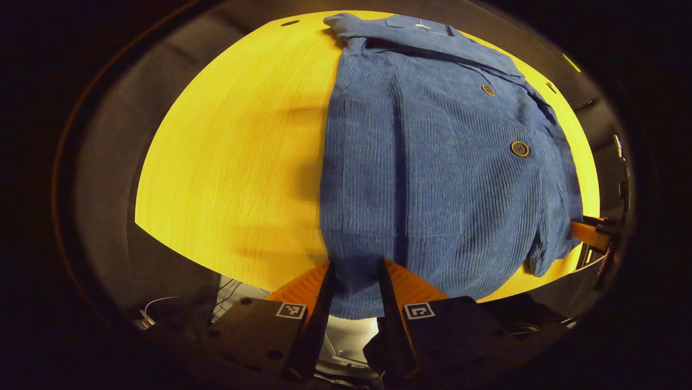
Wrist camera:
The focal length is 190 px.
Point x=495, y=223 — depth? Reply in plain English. Around 12.3 cm.
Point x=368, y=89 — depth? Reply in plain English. Around 16.1 cm.
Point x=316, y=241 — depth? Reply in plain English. Around 14.1 cm.
